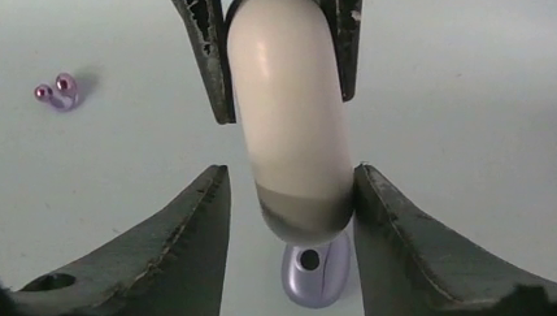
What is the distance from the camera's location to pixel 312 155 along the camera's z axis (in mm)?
126

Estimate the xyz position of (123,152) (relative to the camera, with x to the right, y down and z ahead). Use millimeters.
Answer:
(-114, -4, 417)

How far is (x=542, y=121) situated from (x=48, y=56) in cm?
41.3

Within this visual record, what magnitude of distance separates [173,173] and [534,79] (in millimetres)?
326

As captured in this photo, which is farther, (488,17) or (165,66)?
(488,17)

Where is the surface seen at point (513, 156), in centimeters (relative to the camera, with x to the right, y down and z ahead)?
(20.1, -0.1, 47.4)

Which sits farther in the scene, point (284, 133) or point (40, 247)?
point (40, 247)

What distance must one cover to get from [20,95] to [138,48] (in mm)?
92

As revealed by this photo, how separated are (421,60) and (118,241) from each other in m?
0.420

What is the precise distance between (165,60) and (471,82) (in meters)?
0.261

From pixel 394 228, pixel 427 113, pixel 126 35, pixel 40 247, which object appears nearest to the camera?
pixel 394 228

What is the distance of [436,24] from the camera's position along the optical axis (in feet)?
1.585

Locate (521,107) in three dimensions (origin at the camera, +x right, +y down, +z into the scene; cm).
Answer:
(21.4, -4.5, 48.3)

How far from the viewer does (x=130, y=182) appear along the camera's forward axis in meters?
0.414

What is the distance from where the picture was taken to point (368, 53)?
1.529 feet

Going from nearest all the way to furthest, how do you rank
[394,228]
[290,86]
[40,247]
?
[394,228] → [290,86] → [40,247]

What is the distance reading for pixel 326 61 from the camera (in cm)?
12.4

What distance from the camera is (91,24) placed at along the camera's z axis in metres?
0.429

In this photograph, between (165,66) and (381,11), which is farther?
(381,11)

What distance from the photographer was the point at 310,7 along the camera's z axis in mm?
124

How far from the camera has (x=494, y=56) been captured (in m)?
0.488

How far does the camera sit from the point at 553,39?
503 mm

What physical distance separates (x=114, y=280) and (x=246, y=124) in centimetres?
5.9
